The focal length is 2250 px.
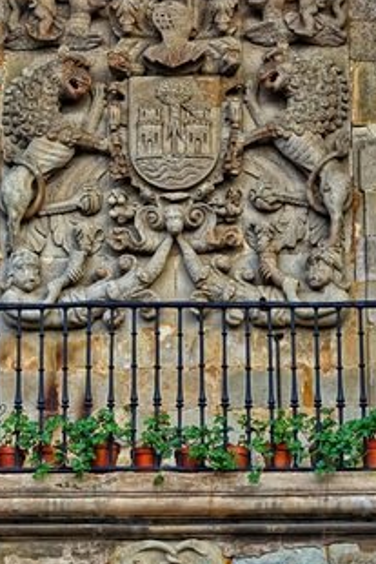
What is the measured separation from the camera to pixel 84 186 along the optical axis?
1106cm

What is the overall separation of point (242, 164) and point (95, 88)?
0.84 m

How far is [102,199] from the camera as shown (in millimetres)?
11011

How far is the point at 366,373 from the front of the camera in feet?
35.0

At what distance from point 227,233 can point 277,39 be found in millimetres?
1070

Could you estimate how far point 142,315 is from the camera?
10.8 meters

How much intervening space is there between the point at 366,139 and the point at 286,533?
2159 millimetres

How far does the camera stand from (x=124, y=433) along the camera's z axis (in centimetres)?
1007

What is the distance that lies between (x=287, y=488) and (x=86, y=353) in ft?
4.14

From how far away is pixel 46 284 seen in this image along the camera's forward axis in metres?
10.9

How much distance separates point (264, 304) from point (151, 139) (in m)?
1.18

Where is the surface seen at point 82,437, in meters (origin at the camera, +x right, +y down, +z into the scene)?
(-0.47, 0.70, 10.10)

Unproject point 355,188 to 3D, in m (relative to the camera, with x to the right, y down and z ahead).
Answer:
(0.82, -0.46, 11.01)

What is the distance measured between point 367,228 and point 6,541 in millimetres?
2383

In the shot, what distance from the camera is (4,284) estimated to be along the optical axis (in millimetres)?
10865

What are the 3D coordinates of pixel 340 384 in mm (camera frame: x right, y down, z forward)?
(713, 479, 10494)

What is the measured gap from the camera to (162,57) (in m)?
11.1

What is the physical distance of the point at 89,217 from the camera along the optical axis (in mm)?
11005
